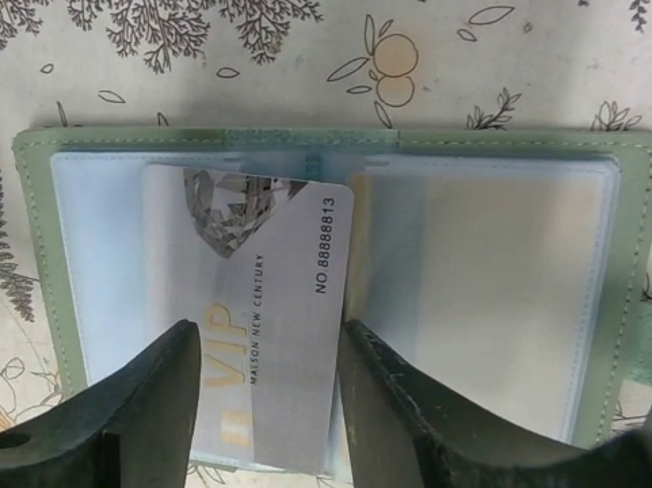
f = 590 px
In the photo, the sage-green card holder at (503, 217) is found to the right of the gripper.
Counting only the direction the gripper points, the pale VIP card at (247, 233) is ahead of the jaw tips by 1.9 centimeters.
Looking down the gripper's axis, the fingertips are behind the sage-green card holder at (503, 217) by 1.8 centimeters.
